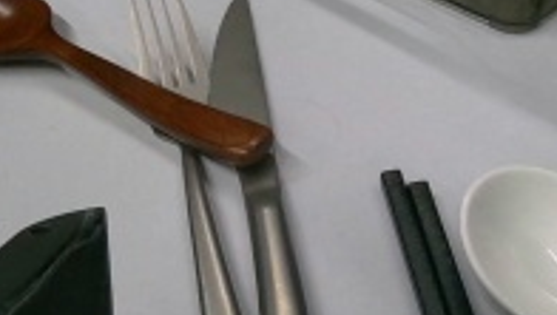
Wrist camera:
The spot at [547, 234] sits 145 mm from the camera.
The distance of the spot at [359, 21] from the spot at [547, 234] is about 122 mm.
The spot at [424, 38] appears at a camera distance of 226 mm.
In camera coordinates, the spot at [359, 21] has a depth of 239 mm.
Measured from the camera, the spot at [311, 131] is 199 mm away.
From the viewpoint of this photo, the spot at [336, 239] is 168 mm away.
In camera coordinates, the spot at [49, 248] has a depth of 79 mm.
